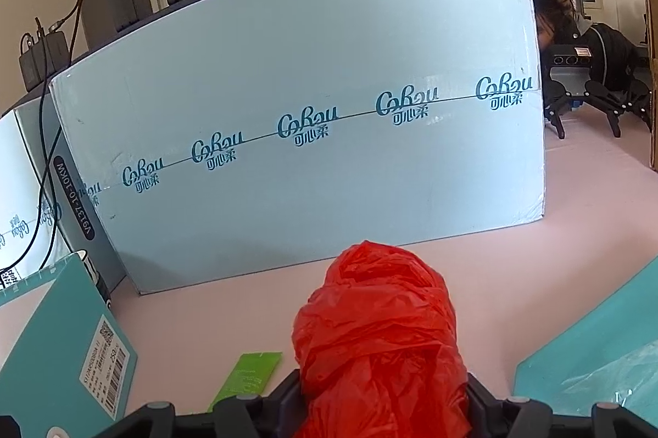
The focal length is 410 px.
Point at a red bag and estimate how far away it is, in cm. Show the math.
Position in the image: (378, 355)
Edge pixels: (300, 369), (463, 364)
Span in pixels = √((463 − 300)² + (369 − 364)²) = 163 px
Physical span ≈ 4.8 cm
Distance = focal length × physical span ÷ span in pixels = 410 × 4.8 ÷ 163 = 12.1 cm
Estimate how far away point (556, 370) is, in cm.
19.5
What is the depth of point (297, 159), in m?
0.334
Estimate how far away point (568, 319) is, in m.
0.269
